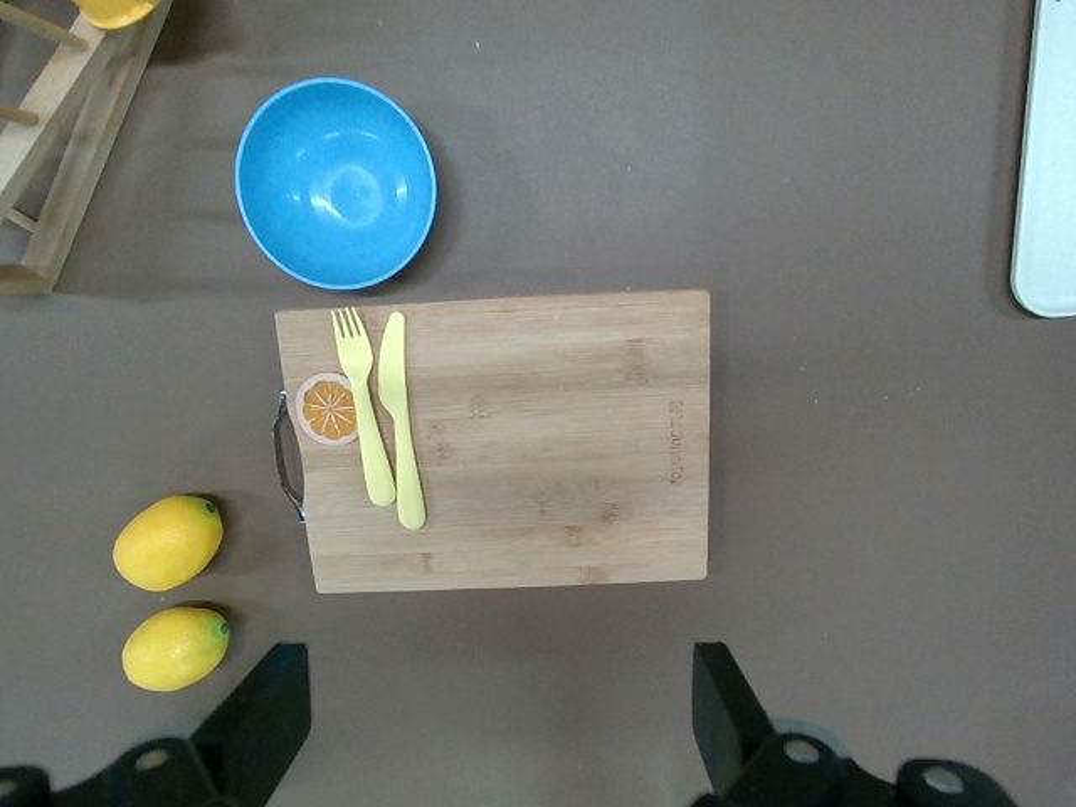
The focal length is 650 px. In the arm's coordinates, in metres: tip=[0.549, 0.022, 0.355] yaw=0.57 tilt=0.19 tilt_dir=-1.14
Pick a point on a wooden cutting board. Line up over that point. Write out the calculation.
Wooden cutting board: at (562, 407)
Going straight down, the gripper lands at: (541, 369)
Offset right in the image: about 0.015 m
Offset up in the image: about -0.030 m
Image right, in the arm's axes = (cos(yaw), sin(yaw)) = (cos(0.57), sin(0.57)) = (0.842, 0.540)
Image up, in the arm's axes = (-sin(yaw), cos(yaw)) = (-0.540, 0.842)
Move = offset right * image right + offset up * image up = 0.015 * (0.842, 0.540) + (-0.030) * (-0.540, 0.842) = (0.029, -0.017) m
New position = tip + move = (0.549, 0.022) + (0.029, -0.017) = (0.578, 0.005) m
Distance to move = sqrt(0.029^2 + (-0.017)^2) = 0.034 m
Lined up already (within 0.02 m)? 0.034 >= 0.02, so no
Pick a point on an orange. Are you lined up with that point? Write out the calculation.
Orange: at (323, 399)
Going straight down, the gripper lands at: (541, 369)
Offset right in the image: about -0.170 m
Offset up in the image: about -0.021 m
Image right, in the arm's axes = (cos(yaw), sin(yaw)) = (cos(0.57), sin(0.57)) = (0.842, 0.540)
Image up, in the arm's axes = (-sin(yaw), cos(yaw)) = (-0.540, 0.842)
Move = offset right * image right + offset up * image up = -0.170 * (0.842, 0.540) + (-0.021) * (-0.540, 0.842) = (-0.132, -0.109) m
New position = tip + move = (0.549, 0.022) + (-0.132, -0.109) = (0.417, -0.087) m
Distance to move = sqrt((-0.132)^2 + (-0.109)^2) = 0.171 m
Lined up (within 0.02 m)? 0.171 >= 0.02, so no
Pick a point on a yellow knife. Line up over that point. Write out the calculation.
Yellow knife: at (390, 362)
Going straight down, the gripper lands at: (541, 369)
Offset right in the image: about -0.115 m
Offset up in the image: about 0.007 m
Image right, in the arm's axes = (cos(yaw), sin(yaw)) = (cos(0.57), sin(0.57)) = (0.842, 0.540)
Image up, in the arm's axes = (-sin(yaw), cos(yaw)) = (-0.540, 0.842)
Move = offset right * image right + offset up * image up = -0.115 * (0.842, 0.540) + 0.007 * (-0.540, 0.842) = (-0.101, -0.056) m
New position = tip + move = (0.549, 0.022) + (-0.101, -0.056) = (0.448, -0.034) m
Distance to move = sqrt((-0.101)^2 + (-0.056)^2) = 0.115 m
Lined up already (within 0.02 m)? 0.115 >= 0.02, so no
